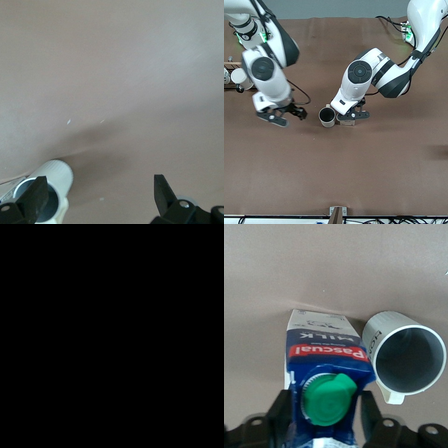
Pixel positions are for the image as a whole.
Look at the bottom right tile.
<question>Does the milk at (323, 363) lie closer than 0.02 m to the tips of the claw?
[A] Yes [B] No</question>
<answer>B</answer>
